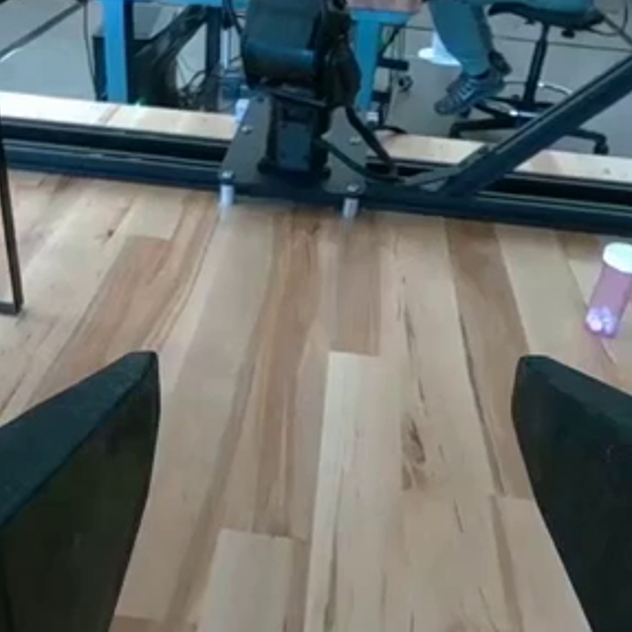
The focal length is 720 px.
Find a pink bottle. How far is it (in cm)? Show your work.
Position in the image: (622, 260)
Endpoints: (593, 330), (630, 245)
Span in the image = √((630 - 593)² + (330 - 245)²) = 93 px
Actual span ≈ 6.4 cm
Distance from the camera = focal length × actual span / span in the image = 720 × 6.4 / 93 = 49.5 cm
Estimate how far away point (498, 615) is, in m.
0.311
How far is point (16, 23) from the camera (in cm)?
382.1
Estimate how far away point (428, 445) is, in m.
0.393
